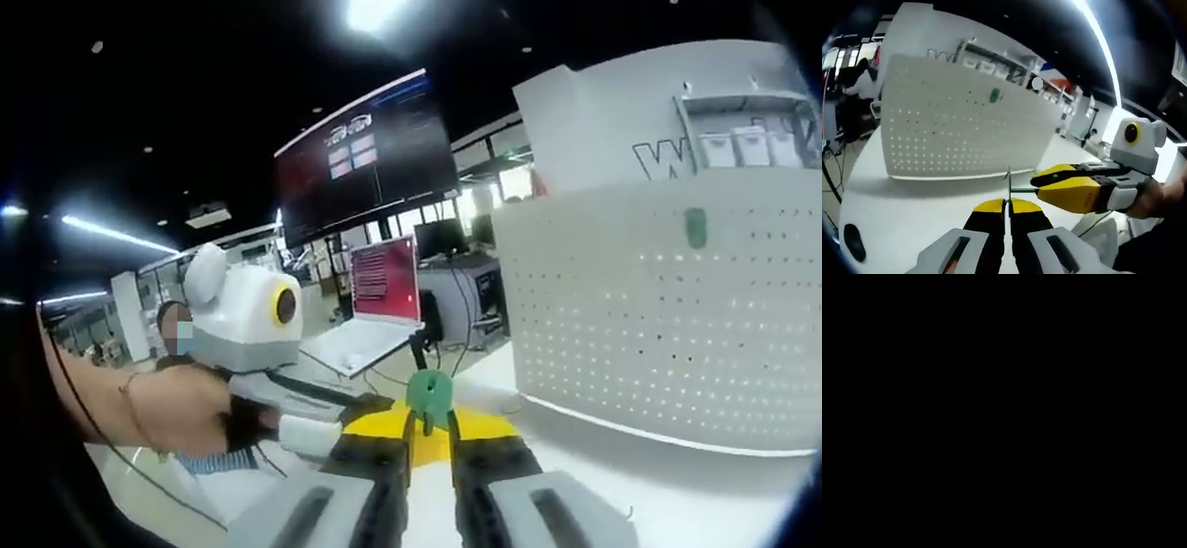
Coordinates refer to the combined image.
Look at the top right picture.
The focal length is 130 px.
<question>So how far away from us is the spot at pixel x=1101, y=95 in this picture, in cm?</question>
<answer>Approximately 398.8 cm.</answer>
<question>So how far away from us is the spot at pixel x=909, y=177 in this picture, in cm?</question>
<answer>Approximately 32.5 cm.</answer>
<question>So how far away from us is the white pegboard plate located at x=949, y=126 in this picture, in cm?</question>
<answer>Approximately 33.7 cm.</answer>
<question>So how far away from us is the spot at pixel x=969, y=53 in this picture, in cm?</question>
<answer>Approximately 216.3 cm.</answer>
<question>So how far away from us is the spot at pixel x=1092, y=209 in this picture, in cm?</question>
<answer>Approximately 7.0 cm.</answer>
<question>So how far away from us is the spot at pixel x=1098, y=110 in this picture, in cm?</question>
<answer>Approximately 176.1 cm.</answer>
